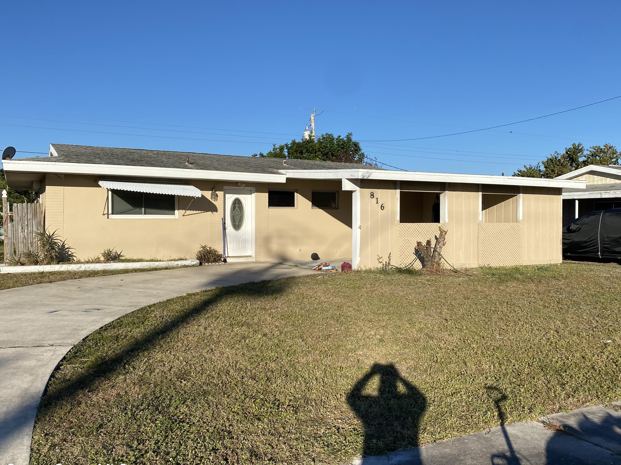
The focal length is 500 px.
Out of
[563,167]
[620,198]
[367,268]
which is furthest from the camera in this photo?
[563,167]

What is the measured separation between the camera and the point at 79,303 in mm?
8193

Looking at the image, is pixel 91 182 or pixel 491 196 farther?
pixel 491 196

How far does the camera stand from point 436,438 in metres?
4.15

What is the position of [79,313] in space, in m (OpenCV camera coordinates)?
(-3.43, 1.20, 7.52)

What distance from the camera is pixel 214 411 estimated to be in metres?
4.44

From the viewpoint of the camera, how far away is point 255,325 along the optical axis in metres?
7.03

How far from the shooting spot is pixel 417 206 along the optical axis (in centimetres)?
1855

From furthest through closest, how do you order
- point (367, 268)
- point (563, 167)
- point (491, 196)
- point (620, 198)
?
point (563, 167) > point (620, 198) > point (491, 196) > point (367, 268)

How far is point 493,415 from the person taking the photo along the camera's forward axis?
4.54m

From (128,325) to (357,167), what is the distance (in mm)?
11470

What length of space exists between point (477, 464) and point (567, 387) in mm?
2024

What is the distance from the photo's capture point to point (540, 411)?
15.2 ft

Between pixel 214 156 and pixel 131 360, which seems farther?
pixel 214 156

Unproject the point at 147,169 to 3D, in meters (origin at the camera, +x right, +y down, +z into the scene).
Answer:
(-4.05, -1.58, 12.49)

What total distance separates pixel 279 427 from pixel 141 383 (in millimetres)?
1589

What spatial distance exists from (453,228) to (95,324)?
30.5 feet

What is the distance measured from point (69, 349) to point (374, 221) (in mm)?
8127

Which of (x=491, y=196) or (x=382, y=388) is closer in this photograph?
(x=382, y=388)

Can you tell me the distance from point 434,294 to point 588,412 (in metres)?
4.65

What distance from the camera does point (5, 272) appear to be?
11.4 meters

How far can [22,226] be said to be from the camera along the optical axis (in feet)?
39.8

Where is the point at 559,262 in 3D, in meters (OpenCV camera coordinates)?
(7.37, 0.88, 14.72)
